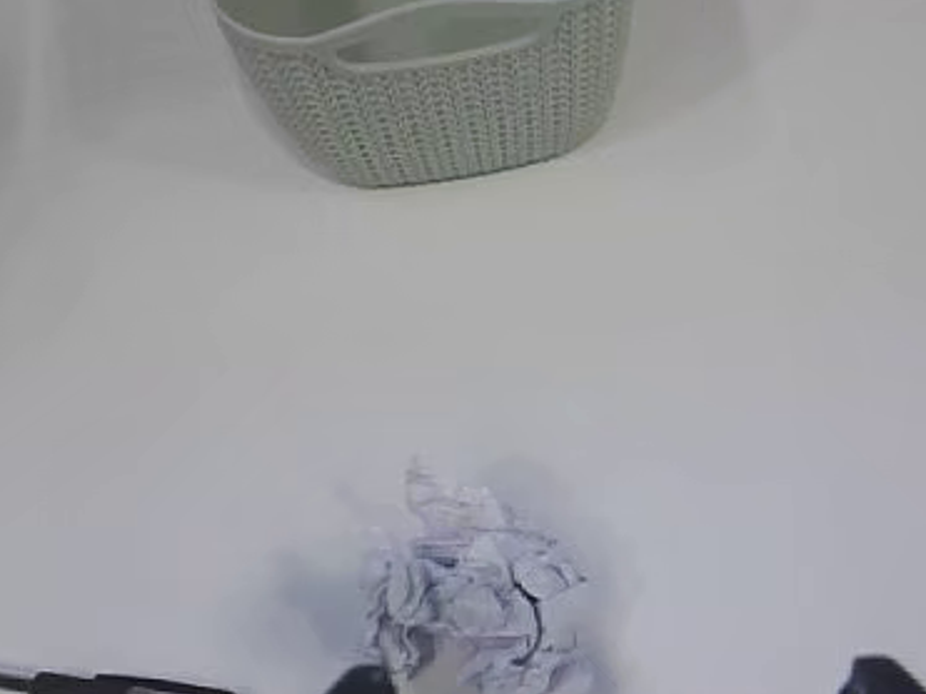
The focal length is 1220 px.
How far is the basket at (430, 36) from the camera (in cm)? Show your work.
Actual size ≈ 13.6 cm
Opposite edges: (228, 37), (625, 37)
Size in the image = 625 − 228 = 397 px
Depth = focal length × actual size ÷ size in the image = 1220 × 13.6 ÷ 397 = 41.8 cm
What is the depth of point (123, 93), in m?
0.515
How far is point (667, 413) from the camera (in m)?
0.435
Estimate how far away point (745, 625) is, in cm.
39.7
